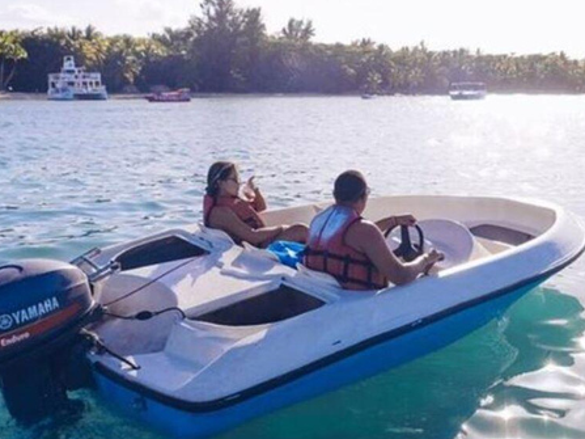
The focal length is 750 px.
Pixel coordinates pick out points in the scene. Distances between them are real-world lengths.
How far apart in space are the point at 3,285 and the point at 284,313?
183 centimetres

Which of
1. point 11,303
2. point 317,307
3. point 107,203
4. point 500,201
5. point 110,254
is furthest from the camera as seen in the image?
point 107,203

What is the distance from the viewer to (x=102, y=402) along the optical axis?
470 cm

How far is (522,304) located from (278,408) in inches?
121

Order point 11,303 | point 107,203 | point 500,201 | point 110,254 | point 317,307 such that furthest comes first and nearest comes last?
point 107,203 > point 500,201 > point 110,254 > point 317,307 > point 11,303

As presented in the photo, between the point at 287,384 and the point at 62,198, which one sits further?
the point at 62,198

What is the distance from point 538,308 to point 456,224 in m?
1.17

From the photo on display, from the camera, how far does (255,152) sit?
77.6 feet

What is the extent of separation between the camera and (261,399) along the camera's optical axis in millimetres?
4434

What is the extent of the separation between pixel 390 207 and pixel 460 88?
72.4 metres

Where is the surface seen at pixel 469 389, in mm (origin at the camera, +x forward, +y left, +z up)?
(5232, -1250, -1207)

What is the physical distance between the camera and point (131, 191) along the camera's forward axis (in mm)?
14811

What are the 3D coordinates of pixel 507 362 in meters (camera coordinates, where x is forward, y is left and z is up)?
(5.67, -1.65, -1.10)

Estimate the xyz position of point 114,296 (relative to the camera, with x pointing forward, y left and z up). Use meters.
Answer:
(5.26, 1.20, -0.52)

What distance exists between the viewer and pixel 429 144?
26908 millimetres

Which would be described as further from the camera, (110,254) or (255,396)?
(110,254)

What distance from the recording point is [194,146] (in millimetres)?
25805

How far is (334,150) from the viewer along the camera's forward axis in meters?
24.3

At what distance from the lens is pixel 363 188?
4.92 meters

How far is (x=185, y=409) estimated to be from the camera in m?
4.09

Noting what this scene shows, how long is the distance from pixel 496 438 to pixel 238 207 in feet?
9.80

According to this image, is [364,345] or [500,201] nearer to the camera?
[364,345]

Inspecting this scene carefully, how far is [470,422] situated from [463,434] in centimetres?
16
